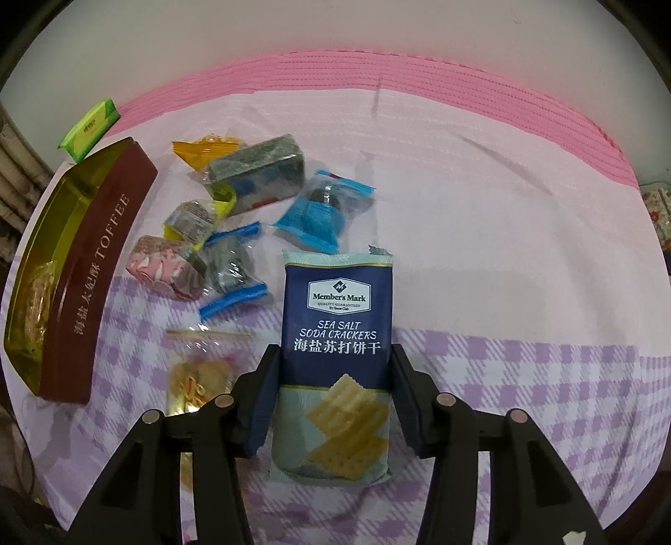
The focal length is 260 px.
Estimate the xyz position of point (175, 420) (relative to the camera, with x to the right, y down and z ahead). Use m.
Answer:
(-0.052, 0.045, 0.066)

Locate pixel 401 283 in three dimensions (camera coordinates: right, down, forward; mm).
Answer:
(37, -1, 135)

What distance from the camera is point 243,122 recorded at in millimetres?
207

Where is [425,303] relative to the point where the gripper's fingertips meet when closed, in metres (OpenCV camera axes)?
(0.047, -0.027, 0.001)

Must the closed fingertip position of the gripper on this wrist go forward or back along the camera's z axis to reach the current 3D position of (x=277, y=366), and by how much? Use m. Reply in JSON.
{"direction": "back", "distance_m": 0.026}

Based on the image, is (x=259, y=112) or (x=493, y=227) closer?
(x=493, y=227)

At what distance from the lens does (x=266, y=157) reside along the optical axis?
13.4 cm

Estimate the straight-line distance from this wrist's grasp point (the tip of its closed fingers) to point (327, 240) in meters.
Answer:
0.061

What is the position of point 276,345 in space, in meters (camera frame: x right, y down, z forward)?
(-0.025, 0.026, 0.109)

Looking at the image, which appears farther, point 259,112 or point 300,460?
point 259,112

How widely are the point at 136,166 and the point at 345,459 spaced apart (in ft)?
0.866

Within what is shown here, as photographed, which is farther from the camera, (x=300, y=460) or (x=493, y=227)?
(x=493, y=227)

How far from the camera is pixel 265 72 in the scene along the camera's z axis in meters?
0.256

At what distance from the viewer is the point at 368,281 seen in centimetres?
11.7

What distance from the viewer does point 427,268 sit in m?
0.137

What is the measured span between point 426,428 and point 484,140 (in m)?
0.233

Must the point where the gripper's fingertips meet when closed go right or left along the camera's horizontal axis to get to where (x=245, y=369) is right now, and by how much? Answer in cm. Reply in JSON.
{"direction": "left", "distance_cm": 4.6}

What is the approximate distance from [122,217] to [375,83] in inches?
11.26

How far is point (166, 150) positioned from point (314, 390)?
0.908 feet

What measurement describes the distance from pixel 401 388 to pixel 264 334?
75 millimetres

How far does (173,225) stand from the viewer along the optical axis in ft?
0.449

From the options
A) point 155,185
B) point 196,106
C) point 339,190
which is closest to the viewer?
point 339,190

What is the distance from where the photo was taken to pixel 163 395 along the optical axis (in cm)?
12.0

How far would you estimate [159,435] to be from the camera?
0.179 feet

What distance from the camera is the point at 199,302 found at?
0.460 feet

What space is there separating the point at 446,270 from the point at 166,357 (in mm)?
172

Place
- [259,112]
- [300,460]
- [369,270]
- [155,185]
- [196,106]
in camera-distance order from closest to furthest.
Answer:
[300,460], [369,270], [155,185], [259,112], [196,106]
